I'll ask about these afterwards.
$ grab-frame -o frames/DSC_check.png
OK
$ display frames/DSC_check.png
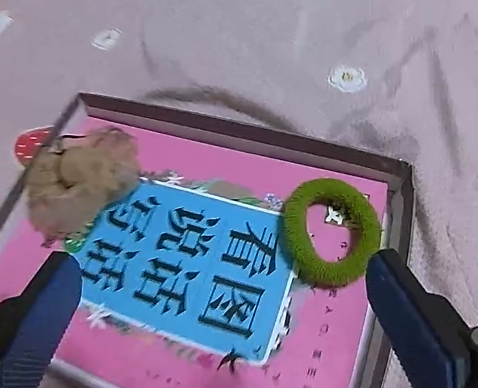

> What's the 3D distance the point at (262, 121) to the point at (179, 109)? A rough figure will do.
0.07 m.
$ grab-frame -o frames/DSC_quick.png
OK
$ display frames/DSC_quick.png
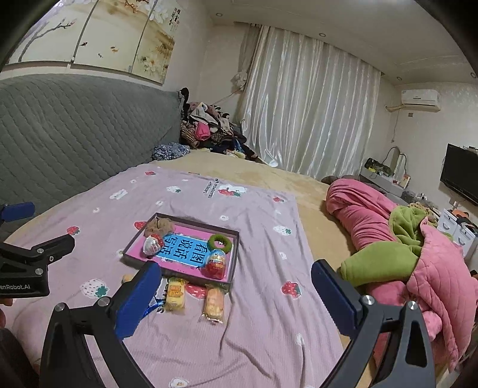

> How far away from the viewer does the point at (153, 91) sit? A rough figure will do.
1.22 m.
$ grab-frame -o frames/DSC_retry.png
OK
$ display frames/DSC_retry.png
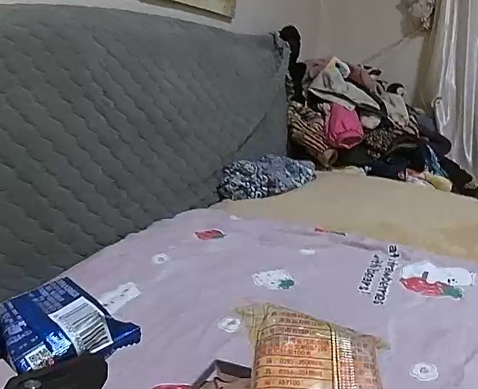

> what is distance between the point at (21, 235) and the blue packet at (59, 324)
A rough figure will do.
0.66 m.
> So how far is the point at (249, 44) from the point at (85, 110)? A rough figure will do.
0.94 m.
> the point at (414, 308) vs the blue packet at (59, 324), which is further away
The point at (414, 308).
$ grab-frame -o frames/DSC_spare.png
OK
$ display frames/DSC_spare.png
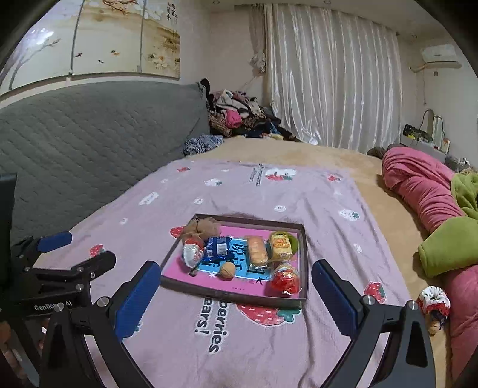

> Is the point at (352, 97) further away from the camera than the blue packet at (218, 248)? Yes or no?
Yes.
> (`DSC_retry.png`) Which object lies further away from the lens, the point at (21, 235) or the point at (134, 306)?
The point at (21, 235).
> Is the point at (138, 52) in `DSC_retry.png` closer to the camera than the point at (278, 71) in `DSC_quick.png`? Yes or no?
Yes.
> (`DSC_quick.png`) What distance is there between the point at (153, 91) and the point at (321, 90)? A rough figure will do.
2.31 m.
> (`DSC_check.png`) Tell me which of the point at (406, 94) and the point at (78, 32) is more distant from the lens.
The point at (78, 32).
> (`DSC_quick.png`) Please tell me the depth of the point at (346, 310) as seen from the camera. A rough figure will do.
0.06 m.
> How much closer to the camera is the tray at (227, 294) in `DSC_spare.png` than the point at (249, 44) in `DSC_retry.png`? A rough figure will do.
1.33 m.
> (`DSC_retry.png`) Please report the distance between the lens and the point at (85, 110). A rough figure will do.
0.89 m.
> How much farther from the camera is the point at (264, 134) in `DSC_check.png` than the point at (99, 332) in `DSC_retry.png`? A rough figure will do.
0.15 m.
